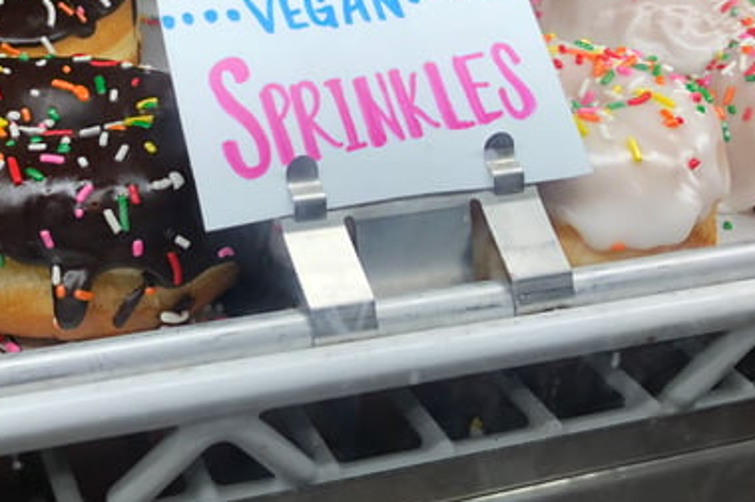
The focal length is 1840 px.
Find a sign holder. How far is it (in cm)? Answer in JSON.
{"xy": [493, 246], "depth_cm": 49.8}
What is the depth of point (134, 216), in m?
0.54
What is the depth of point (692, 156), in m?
0.59
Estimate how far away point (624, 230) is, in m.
0.57
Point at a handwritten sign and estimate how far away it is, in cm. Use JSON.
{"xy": [365, 88], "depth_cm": 50.3}
